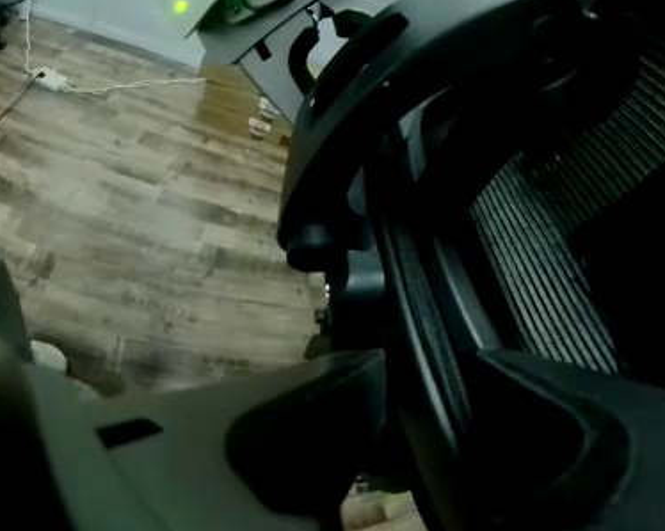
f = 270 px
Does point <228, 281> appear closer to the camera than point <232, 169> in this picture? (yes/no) yes
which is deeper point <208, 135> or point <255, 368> point <208, 135>
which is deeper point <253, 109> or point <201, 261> point <253, 109>
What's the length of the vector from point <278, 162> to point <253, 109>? approx. 0.31m
